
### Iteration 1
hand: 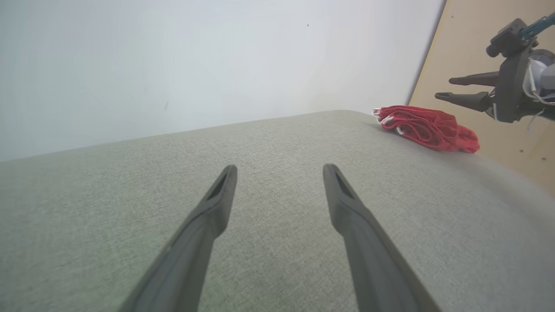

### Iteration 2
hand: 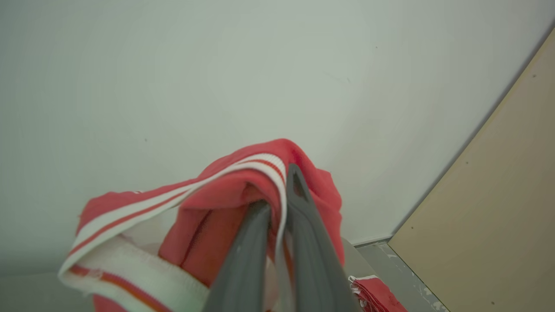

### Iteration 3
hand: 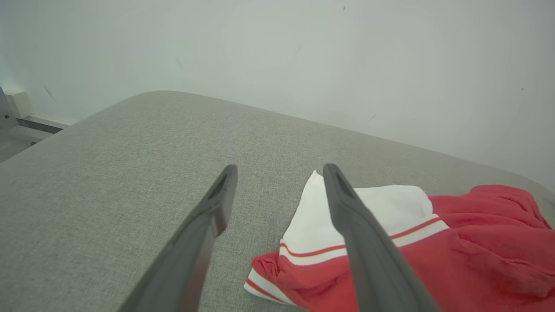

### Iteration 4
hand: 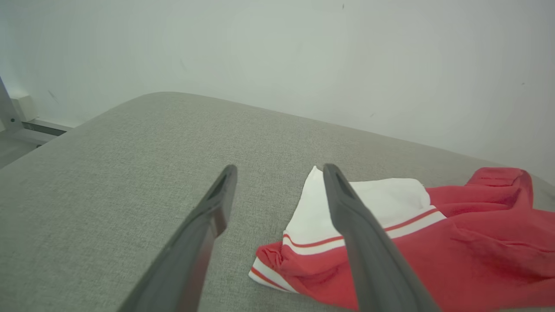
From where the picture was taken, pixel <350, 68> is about 58 cm away.
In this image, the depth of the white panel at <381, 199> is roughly 23 cm.
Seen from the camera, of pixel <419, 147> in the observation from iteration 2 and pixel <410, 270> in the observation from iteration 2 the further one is pixel <410, 270> in the observation from iteration 2.
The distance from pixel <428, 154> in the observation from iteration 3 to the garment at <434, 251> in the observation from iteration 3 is 36 cm.
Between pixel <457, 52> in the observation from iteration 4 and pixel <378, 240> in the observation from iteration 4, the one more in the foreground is pixel <378, 240> in the observation from iteration 4.
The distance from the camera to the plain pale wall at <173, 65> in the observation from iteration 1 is 43 cm.
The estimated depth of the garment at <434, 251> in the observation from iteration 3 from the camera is 18 cm.
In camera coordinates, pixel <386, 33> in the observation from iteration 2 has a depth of 59 cm.
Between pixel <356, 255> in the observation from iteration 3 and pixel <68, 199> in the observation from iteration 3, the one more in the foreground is pixel <356, 255> in the observation from iteration 3.
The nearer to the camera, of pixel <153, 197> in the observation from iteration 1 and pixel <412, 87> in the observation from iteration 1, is pixel <153, 197> in the observation from iteration 1.
